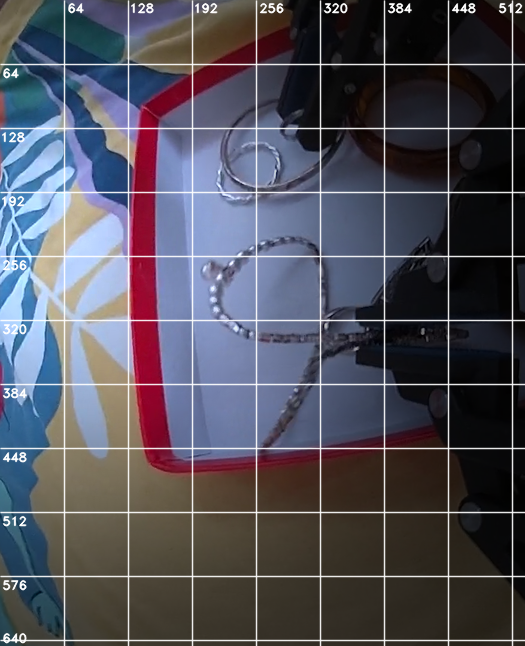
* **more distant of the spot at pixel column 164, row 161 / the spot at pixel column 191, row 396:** the spot at pixel column 164, row 161
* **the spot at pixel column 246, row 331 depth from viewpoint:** 6.4 in
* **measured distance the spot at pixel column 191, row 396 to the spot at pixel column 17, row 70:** 18.4 in
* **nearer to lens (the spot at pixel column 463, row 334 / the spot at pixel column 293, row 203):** the spot at pixel column 463, row 334
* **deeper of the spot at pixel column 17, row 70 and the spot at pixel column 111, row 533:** the spot at pixel column 17, row 70
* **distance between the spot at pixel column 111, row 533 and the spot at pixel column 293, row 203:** 8.2 in
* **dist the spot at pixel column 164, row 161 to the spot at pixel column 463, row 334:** 7.0 in
